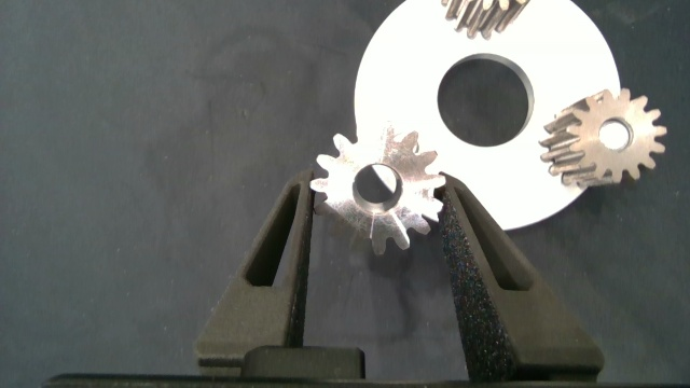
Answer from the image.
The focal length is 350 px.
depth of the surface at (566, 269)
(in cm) 18.9 cm
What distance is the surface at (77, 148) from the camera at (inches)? 8.1 in
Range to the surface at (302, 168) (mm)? 198 mm
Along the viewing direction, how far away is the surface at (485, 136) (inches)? 7.7 in
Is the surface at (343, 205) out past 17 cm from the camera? no
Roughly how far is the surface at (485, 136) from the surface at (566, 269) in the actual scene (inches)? 3.4 in
